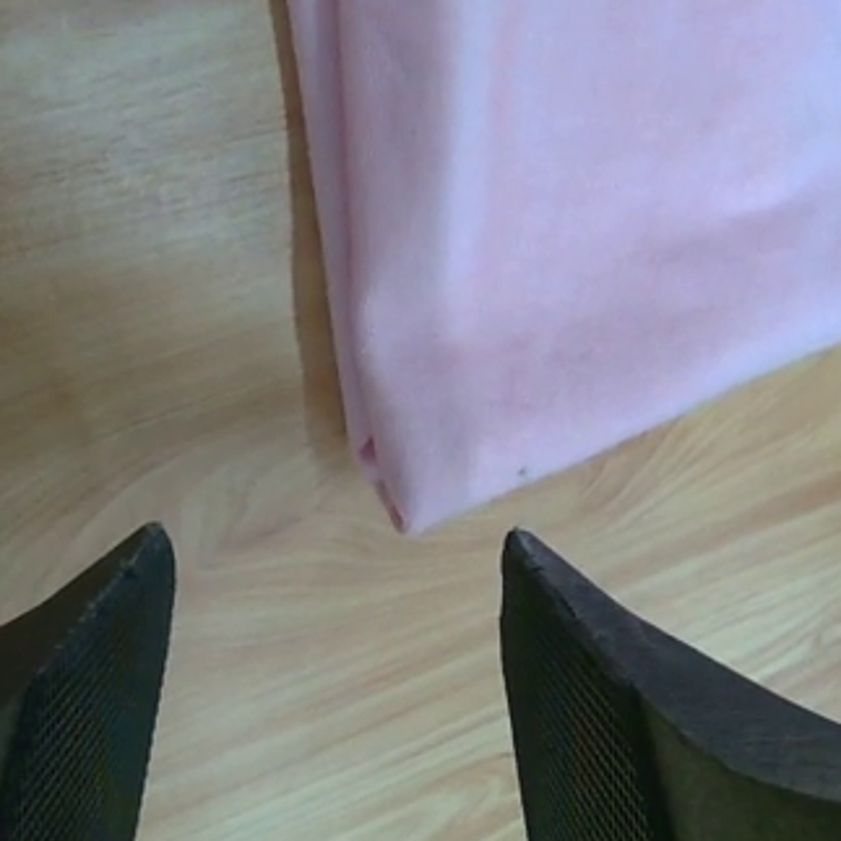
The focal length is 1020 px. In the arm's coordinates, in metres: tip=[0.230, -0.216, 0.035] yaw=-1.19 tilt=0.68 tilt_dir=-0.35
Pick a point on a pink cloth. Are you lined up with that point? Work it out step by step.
Pink cloth: at (683, 84)
Where the gripper would land if it went straight down: (252, 493)
Gap right in the picture ≈ 0.077 m
Gap up in the picture ≈ 0.066 m
Picture right, in the arm's axes = (cos(yaw), sin(yaw)) = (cos(-1.19), sin(-1.19)) = (0.372, -0.928)
Picture up, in the arm's axes = (-sin(yaw), cos(yaw)) = (0.928, 0.372)
Move = gap right × picture right + gap up × picture up = 0.077 × (0.372, -0.928) + 0.066 × (0.928, 0.372) = (0.090, -0.047) m
Goal = tip + move = (0.230, -0.216) + (0.090, -0.047) = (0.320, -0.263) m
Distance to move = √(0.090² + (-0.047)²) = 0.102 m
Lined up (within 0.02 m)? 0.102 ≥ 0.02, so no
